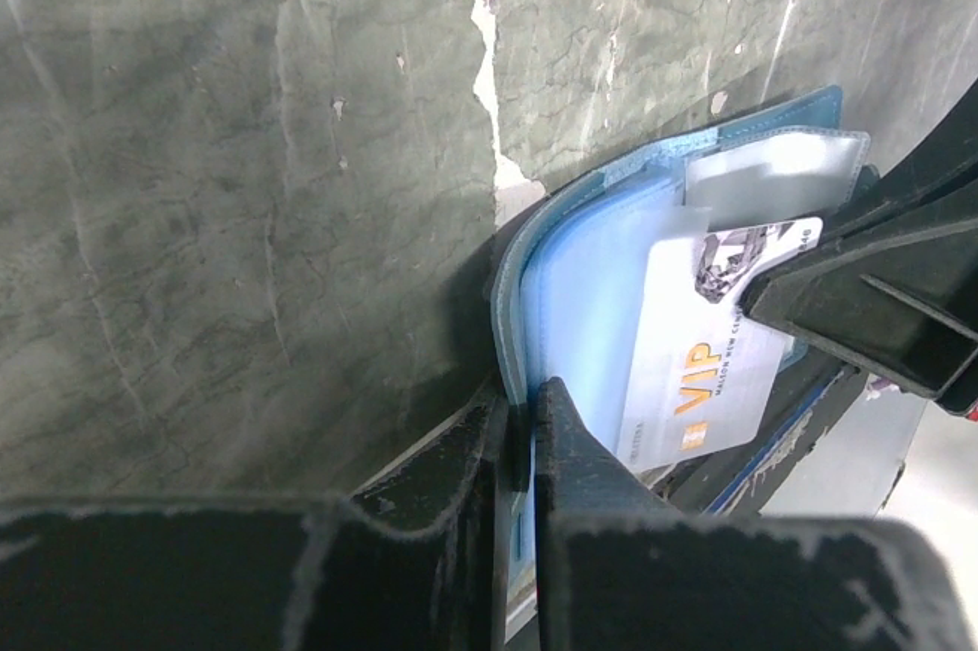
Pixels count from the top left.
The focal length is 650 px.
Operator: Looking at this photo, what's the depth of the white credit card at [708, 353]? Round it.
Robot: 7 in
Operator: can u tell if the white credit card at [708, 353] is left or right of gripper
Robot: right
